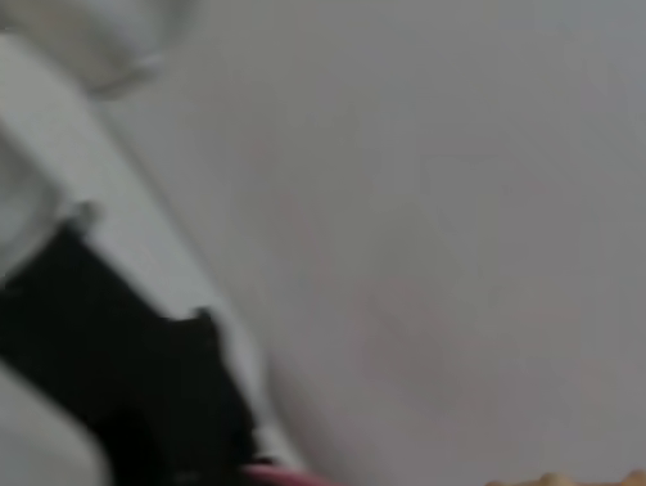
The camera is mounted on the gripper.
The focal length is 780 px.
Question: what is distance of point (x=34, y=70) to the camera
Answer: 67.5 centimeters.

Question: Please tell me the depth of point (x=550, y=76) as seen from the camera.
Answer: 36.4 centimeters.

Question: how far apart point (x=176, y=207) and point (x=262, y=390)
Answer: 16.4 centimeters.

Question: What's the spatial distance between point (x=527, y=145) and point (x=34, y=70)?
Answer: 46.3 centimeters.

